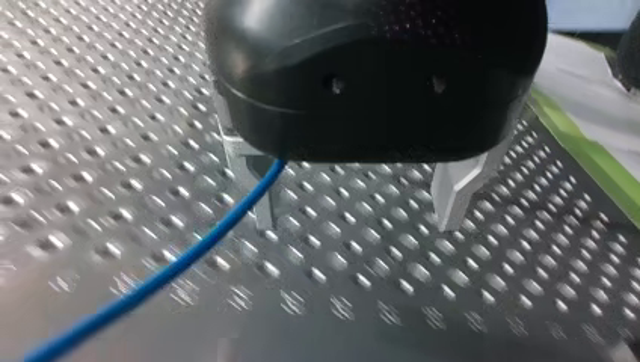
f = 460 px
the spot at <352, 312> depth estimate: 18.1 centimetres
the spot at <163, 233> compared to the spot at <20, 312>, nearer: the spot at <20, 312>
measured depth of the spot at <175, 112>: 26.2 centimetres
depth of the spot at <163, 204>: 20.0 centimetres
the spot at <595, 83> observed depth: 59.1 centimetres
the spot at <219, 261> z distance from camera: 18.3 centimetres
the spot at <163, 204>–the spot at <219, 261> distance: 4.0 centimetres
